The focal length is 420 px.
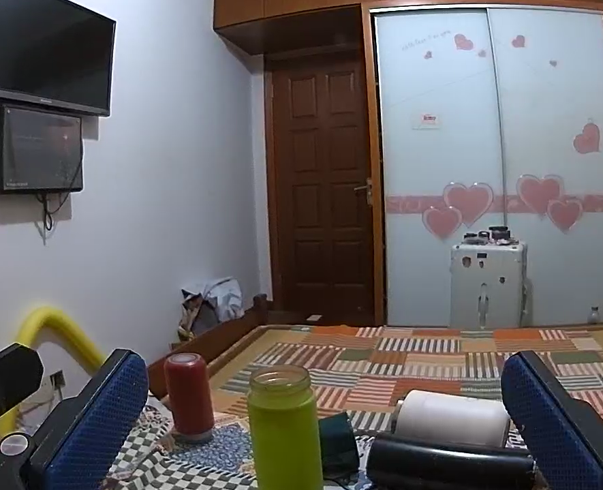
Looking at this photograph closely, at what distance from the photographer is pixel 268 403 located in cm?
32.5

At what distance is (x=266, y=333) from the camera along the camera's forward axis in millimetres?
1600

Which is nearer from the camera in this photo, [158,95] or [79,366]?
[79,366]

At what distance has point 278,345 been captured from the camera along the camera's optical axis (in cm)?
145.9

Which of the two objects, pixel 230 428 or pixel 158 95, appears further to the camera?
pixel 158 95

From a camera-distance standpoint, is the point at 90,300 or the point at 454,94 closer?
the point at 90,300

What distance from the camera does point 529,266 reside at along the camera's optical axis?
208.8 centimetres

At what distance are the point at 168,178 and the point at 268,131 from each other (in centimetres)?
119.5

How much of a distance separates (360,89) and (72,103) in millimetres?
2062

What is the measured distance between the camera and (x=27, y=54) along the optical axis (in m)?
1.095

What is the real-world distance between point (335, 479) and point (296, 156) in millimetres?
2783

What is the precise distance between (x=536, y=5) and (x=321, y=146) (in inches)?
70.10

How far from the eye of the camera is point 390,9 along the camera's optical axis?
2158 millimetres

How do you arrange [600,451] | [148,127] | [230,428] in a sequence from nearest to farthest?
[600,451] < [230,428] < [148,127]

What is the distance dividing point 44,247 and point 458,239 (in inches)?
79.09

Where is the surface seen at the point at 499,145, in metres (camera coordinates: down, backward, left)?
(-0.546, -2.085, -1.082)

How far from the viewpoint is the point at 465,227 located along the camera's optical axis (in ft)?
7.213

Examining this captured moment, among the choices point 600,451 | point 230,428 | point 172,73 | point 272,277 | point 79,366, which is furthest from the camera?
point 272,277

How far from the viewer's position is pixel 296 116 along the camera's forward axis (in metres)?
3.035

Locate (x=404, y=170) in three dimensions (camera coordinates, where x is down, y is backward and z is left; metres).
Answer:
(-0.415, -2.286, -0.573)

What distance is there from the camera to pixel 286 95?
3.045m

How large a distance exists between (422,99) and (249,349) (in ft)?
5.430

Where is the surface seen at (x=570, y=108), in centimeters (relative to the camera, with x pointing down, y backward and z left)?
(-76.5, -191.3, -149.4)
